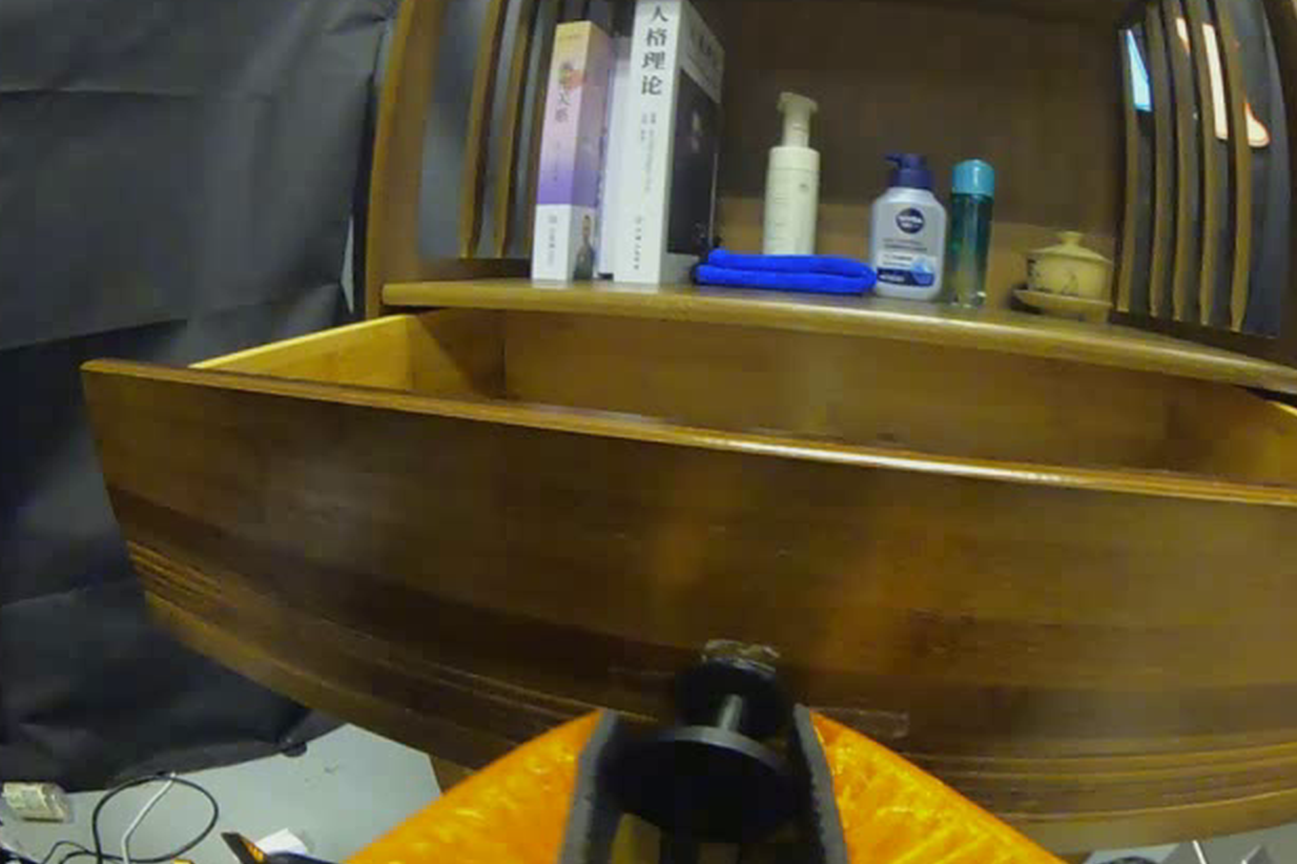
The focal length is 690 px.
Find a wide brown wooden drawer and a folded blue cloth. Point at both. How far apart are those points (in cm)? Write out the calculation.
Wide brown wooden drawer: pixel (814, 549), depth ≈ 14.4 cm
Folded blue cloth: pixel (787, 272), depth ≈ 50.0 cm
Gap across the image ≈ 18.0 cm
Depth gap = 50.0 - 14.4 = 35.6 cm
Distance = √(gap across the image² + depth gap²) = √(18.0² + 35.6²) = 39.9 cm
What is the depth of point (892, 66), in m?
0.575
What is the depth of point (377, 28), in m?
0.771
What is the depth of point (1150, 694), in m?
0.140
